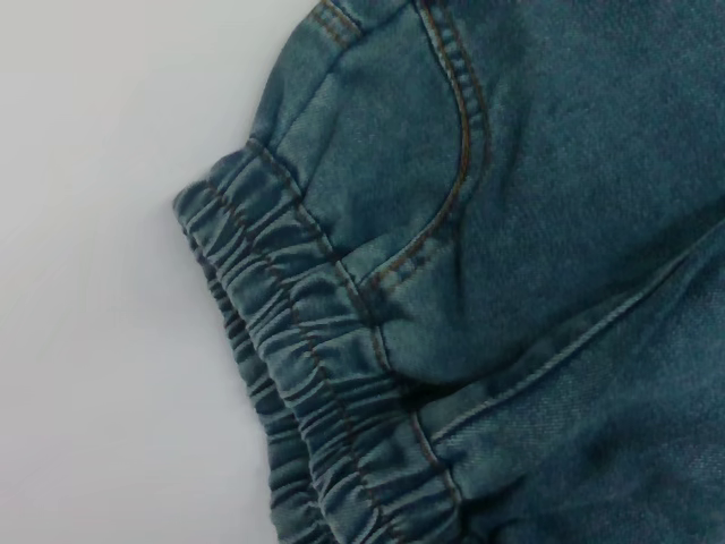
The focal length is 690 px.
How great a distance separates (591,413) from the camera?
21.9 cm

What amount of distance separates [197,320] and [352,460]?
82 mm

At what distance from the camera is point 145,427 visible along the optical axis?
0.268 meters

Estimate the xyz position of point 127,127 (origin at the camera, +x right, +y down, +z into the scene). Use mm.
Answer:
(-90, -59, 276)

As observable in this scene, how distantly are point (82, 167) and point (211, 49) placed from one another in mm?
70

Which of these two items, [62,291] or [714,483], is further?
[62,291]

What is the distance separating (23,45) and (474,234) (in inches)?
7.85

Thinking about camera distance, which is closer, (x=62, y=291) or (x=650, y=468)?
(x=650, y=468)

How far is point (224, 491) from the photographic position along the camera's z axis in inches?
10.30

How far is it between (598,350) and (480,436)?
4.6 centimetres

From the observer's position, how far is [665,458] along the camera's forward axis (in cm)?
22.7

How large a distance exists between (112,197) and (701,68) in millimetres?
224

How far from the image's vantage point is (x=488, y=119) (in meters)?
0.251

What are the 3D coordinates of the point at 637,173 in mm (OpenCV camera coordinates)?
(99, -36, 244)

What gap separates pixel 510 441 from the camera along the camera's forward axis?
0.222 meters

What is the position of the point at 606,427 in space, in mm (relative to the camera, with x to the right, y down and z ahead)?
(83, 50, 231)

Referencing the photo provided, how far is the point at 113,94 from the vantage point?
0.910 ft

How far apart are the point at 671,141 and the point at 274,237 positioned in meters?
0.144

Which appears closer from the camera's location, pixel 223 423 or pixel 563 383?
pixel 563 383

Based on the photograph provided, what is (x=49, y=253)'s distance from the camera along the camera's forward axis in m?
0.277

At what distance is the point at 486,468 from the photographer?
22.4cm
